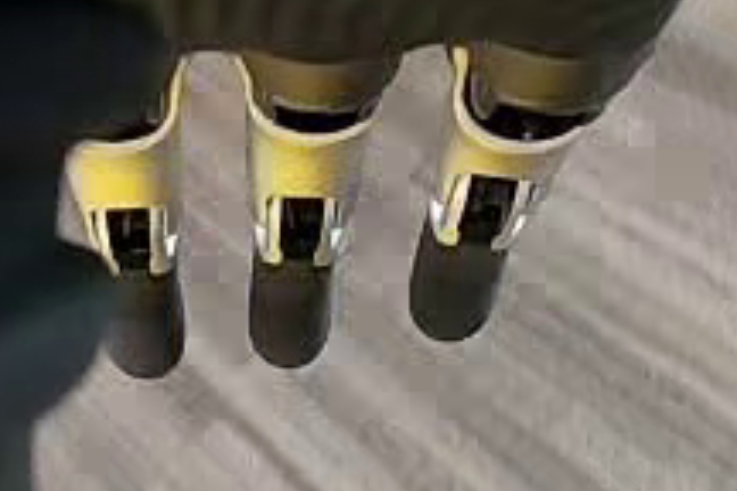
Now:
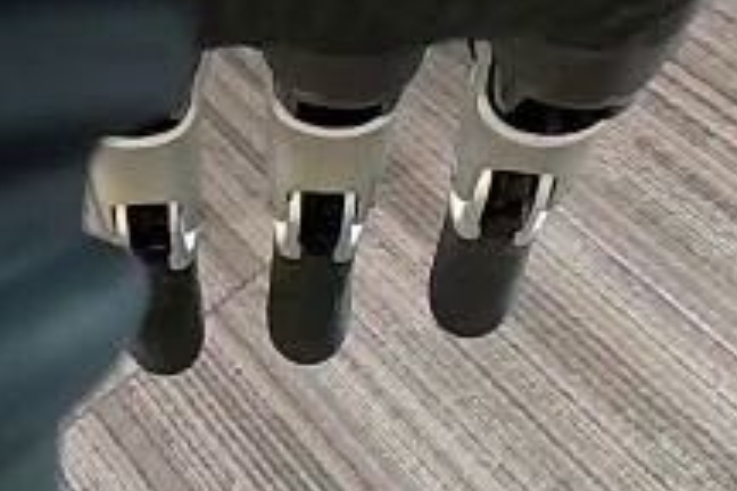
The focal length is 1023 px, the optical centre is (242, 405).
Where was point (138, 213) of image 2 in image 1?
on the gripper
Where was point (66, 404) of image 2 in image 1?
on the gripper
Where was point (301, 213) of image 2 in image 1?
on the gripper
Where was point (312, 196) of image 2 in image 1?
on the gripper
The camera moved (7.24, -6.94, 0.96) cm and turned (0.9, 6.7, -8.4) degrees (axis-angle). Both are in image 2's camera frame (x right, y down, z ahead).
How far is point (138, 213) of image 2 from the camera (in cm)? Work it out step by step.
Match in image 1: it moves with the camera, so can't triangulate
Estimated depth: about 14.0 cm
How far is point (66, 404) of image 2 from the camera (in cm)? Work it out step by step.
Match in image 1: it moves with the camera, so can't triangulate
Estimated depth: about 6.2 cm
